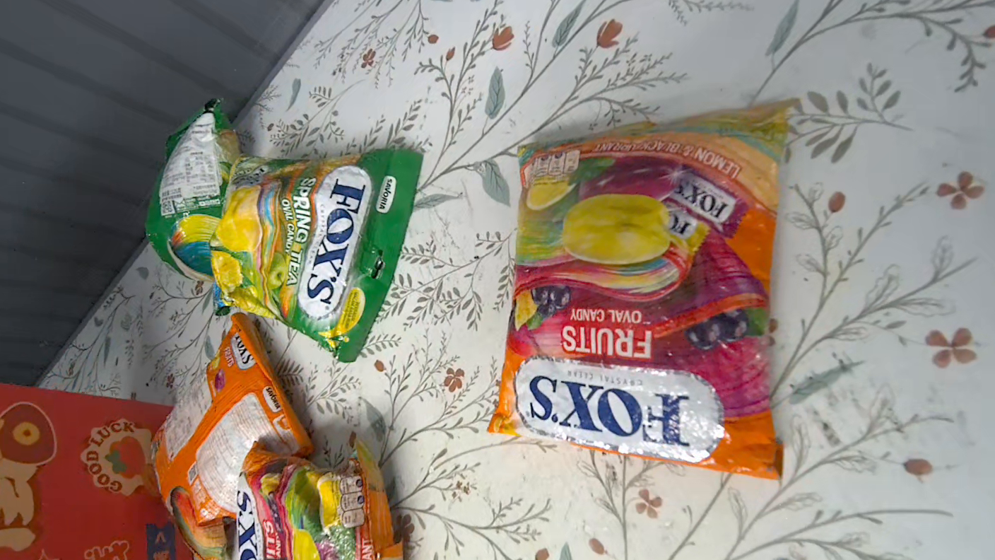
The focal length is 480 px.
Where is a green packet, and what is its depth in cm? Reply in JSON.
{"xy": [308, 238], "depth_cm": 31.2}
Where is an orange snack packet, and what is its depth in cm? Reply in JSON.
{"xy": [237, 411], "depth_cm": 34.6}
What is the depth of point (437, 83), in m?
0.329
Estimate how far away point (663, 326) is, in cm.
19.6
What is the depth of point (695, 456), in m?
0.191
